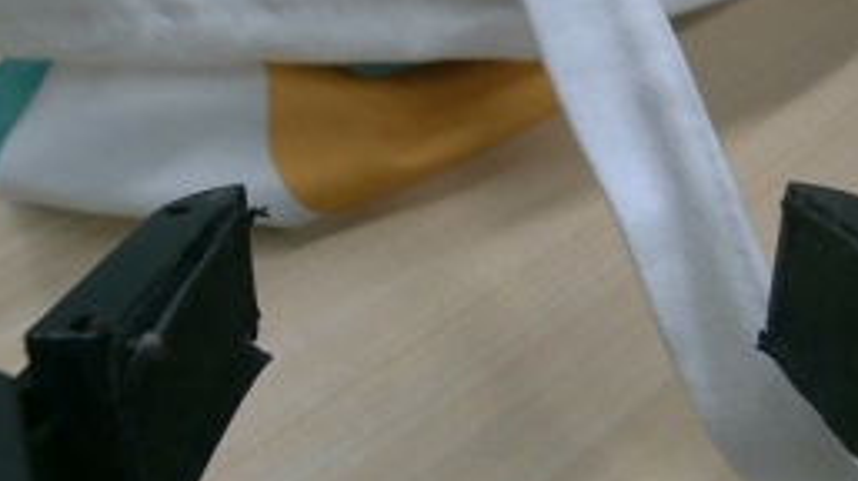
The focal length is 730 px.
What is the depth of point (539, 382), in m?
0.169
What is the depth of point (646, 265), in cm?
12.9
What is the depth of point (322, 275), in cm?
18.0
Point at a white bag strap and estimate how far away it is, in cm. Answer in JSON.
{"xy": [605, 41], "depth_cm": 12.9}
